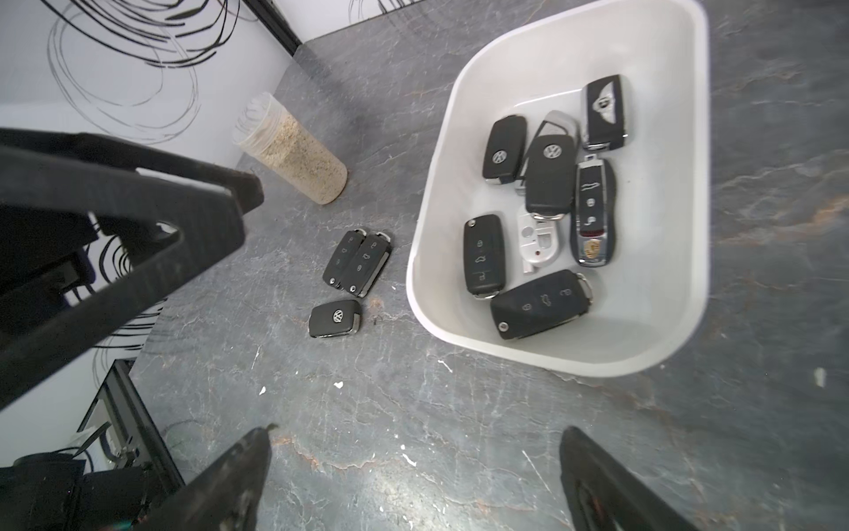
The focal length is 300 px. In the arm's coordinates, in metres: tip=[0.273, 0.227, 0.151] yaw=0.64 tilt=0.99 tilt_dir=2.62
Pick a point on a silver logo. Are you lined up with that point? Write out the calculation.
Silver logo: pixel (336, 318)
Spot straight below the gripper: (523, 418)
Error right in the image ~ -0.170 m
Error up in the image ~ 0.081 m
Image right, in the arm's axes = (cos(yaw), sin(yaw)) = (cos(0.64), sin(0.64)) = (0.802, 0.597)
Image up, in the arm's axes = (-sin(yaw), cos(yaw)) = (-0.597, 0.802)
Move = error right * image right + error up * image up = -0.170 * (0.802, 0.597) + 0.081 * (-0.597, 0.802) = (-0.185, -0.037) m
Goal = tip + move = (0.273, 0.227) + (-0.185, -0.037) = (0.088, 0.190) m
Length of the move = sqrt((-0.185)**2 + (-0.037)**2) = 0.189 m
Lined up (within 0.02 m)? 0.189 >= 0.02, so no
